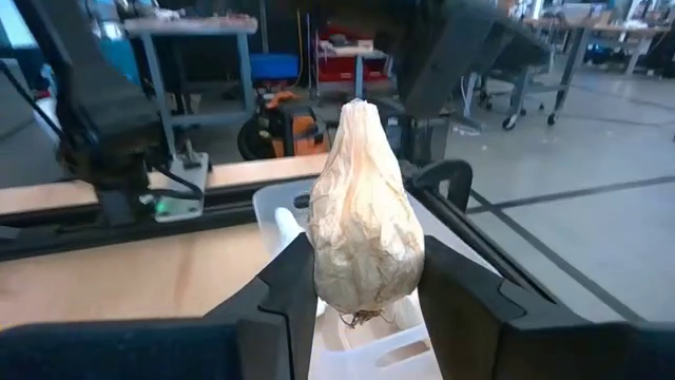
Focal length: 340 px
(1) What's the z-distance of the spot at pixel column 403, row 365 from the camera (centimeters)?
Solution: 20.5 cm or so.
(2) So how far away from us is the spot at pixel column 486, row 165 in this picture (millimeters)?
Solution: The spot at pixel column 486, row 165 sits about 2623 mm away.
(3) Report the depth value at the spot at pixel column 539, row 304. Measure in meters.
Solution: Roughly 0.066 m.
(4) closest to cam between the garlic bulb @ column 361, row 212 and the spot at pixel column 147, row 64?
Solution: the garlic bulb @ column 361, row 212
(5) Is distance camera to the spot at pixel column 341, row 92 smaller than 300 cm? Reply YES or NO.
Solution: NO
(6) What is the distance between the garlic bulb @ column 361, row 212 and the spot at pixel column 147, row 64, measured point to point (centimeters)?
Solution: 257.9 cm
